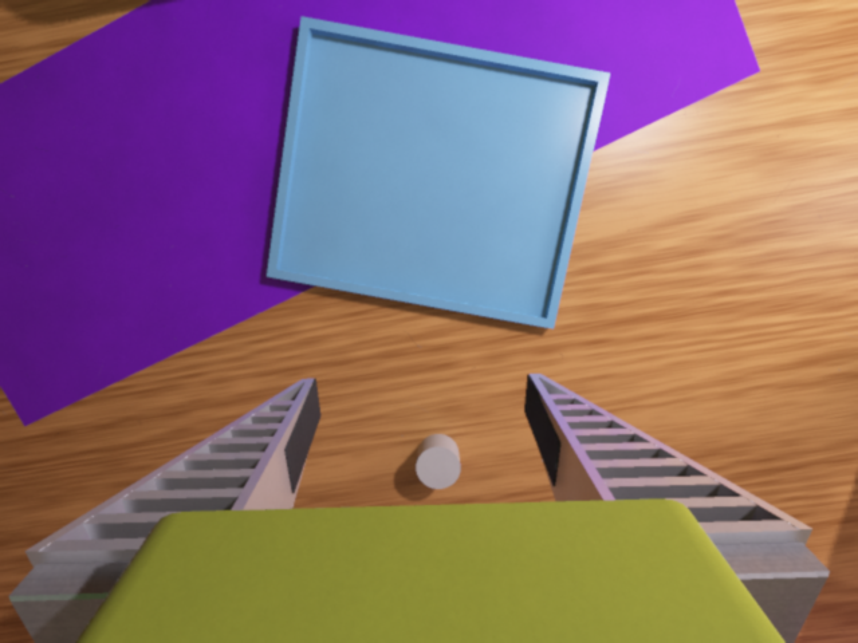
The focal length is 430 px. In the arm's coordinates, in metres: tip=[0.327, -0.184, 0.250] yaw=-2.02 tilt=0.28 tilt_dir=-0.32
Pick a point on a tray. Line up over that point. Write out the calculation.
Tray: pixel (433, 172)
Where the gripper would land: (431, 317)
Error right in the picture ≈ 0.003 m
Error up in the picture ≈ 0.106 m
Picture right, in the arm's axes = (cos(yaw), sin(yaw)) = (cos(-2.02), sin(-2.02)) = (-0.434, -0.901)
Picture up, in the arm's axes = (-sin(yaw), cos(yaw)) = (0.901, -0.434)
Move = error right × picture right + error up × picture up = 0.003 × (-0.434, -0.901) + 0.106 × (0.901, -0.434) = (0.094, -0.049) m
Goal = tip + move = (0.327, -0.184) + (0.094, -0.049) = (0.421, -0.233) m
Distance to move = √(0.094² + (-0.049)²) = 0.106 m
Lined up before moving (within 0.02 m)? 0.106 ≥ 0.02, so no
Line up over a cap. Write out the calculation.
Cap: pixel (437, 461)
Where the gripper would land: (431, 317)
Error right in the picture ≈ 0.003 m
Error up in the picture ≈ -0.102 m
Picture right, in the arm's axes = (cos(yaw), sin(yaw)) = (cos(-2.02), sin(-2.02)) = (-0.434, -0.901)
Picture up, in the arm's axes = (-sin(yaw), cos(yaw)) = (0.901, -0.434)
Move = error right × picture right + error up × picture up = 0.003 × (-0.434, -0.901) + (-0.102) × (0.901, -0.434) = (-0.093, 0.042) m
Goal = tip + move = (0.327, -0.184) + (-0.093, 0.042) = (0.234, -0.142) m
Distance to move = √((-0.093)² + 0.042²) = 0.102 m
Lined up before moving (within 0.02 m)? 0.102 ≥ 0.02, so no
